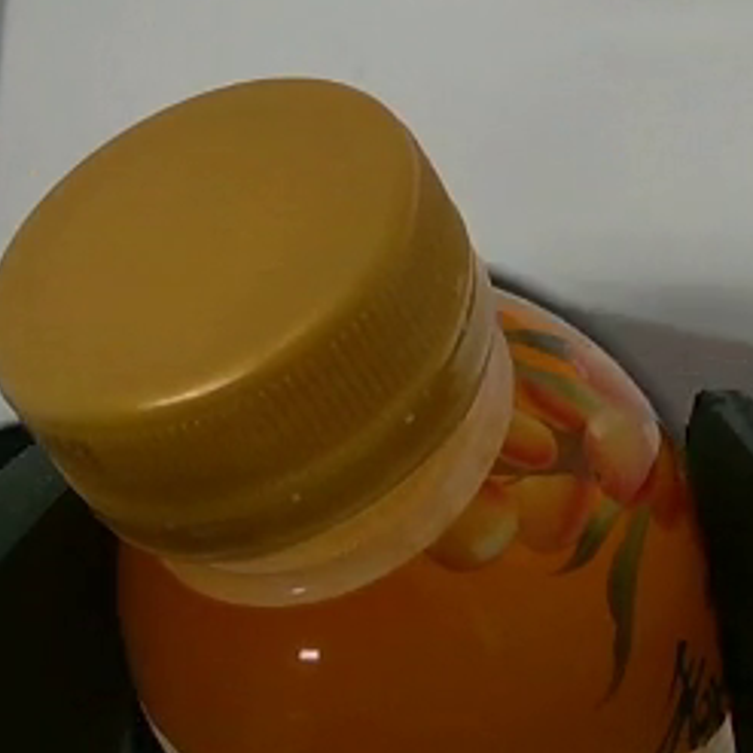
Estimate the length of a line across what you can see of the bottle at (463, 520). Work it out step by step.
True size ≈ 5.6 cm
Edge pixels: (132, 667), (662, 432)
Size in pixels = sqrt((662 - 132)^2 + (667 - 432)^2) = 580 px
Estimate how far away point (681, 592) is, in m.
0.12
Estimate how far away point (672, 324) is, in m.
0.51
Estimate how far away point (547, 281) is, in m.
0.55
